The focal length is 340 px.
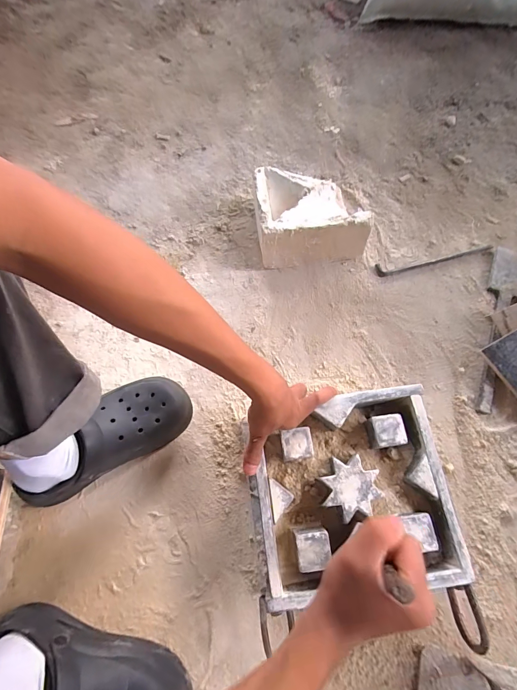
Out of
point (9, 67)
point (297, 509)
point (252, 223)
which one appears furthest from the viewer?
point (9, 67)

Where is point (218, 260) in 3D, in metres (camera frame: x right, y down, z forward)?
(-0.082, -0.172, 0.699)

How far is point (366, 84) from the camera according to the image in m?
0.89

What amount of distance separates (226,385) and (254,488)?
0.18 metres

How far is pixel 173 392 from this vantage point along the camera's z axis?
20.60 inches

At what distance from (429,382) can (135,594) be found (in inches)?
22.23

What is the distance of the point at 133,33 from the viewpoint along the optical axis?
1004 millimetres

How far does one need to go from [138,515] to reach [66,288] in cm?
41.2

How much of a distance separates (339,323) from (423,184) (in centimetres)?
41.1

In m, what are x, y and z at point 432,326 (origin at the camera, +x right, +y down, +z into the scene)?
(0.318, -0.032, 0.624)

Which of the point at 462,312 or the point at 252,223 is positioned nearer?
the point at 462,312

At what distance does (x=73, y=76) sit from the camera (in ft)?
3.05

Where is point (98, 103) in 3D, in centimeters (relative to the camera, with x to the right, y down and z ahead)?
(-41.3, -62.4, 89.7)

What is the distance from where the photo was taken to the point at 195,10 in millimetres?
1065

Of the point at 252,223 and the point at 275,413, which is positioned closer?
the point at 275,413

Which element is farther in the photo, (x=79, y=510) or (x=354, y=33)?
(x=354, y=33)

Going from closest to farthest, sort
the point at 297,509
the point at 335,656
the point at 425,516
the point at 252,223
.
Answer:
the point at 335,656
the point at 425,516
the point at 297,509
the point at 252,223

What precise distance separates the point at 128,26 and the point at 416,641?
1.55 meters

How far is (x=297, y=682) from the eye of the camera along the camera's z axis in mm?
242

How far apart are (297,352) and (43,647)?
0.52m

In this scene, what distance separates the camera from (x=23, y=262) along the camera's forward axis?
0.21 m

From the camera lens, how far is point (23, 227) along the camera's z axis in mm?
193

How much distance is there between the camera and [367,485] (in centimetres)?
41.0
